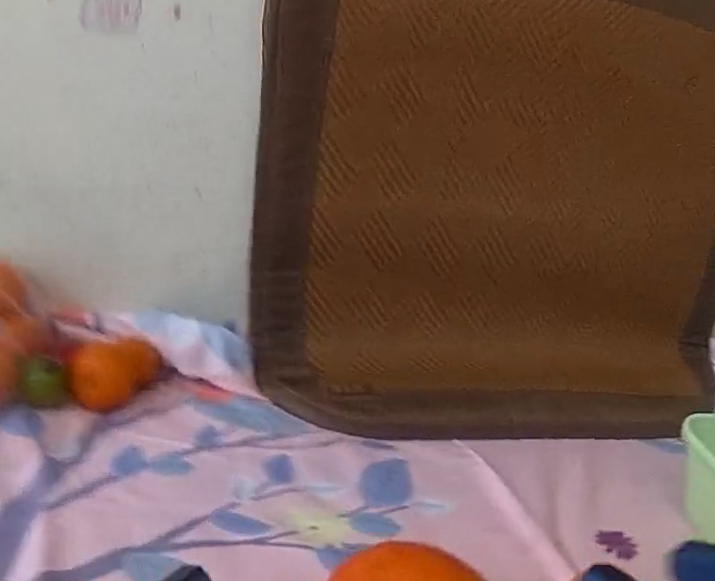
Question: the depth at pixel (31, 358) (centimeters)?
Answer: 36.7 cm

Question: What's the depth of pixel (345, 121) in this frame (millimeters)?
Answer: 427 mm

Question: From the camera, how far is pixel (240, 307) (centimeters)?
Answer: 46.8 cm

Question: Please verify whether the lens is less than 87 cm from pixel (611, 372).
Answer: yep

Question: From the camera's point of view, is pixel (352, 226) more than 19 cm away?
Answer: yep

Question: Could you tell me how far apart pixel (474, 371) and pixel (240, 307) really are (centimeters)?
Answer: 16.7 cm

